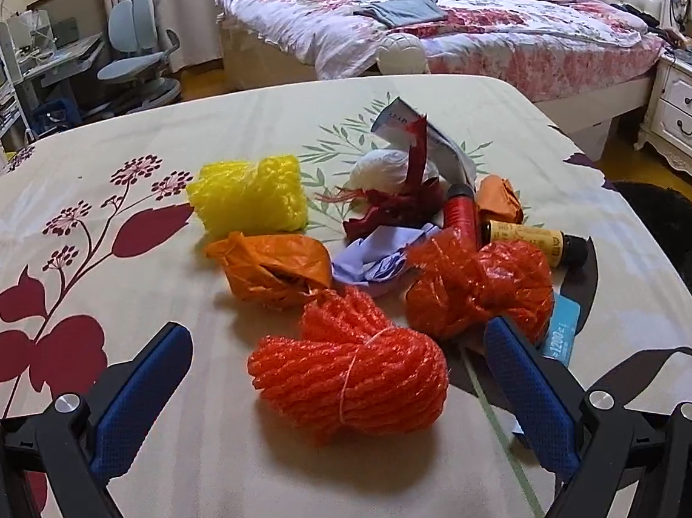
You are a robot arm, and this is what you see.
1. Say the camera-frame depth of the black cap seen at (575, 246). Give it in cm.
19.2
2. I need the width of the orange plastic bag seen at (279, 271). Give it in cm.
3.5
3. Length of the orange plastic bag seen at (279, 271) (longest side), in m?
0.054
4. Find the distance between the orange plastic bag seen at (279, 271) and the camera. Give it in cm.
17.7
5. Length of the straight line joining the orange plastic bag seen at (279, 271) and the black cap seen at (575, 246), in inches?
6.9
